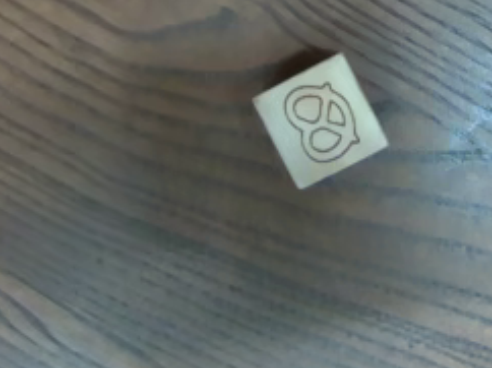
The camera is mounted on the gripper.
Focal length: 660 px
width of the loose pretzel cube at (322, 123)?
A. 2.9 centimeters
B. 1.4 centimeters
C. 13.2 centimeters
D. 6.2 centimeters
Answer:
A. 2.9 centimeters
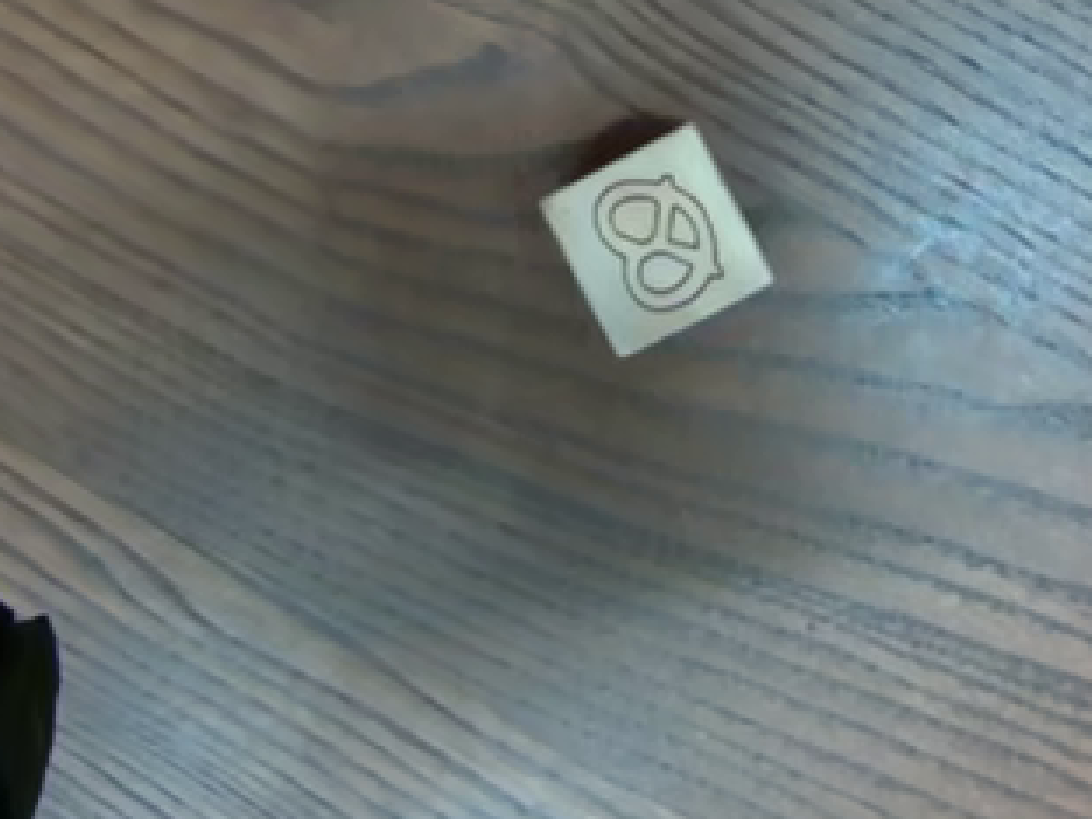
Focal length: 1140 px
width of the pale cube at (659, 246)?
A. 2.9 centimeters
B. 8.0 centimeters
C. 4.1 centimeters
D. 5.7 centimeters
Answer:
A. 2.9 centimeters
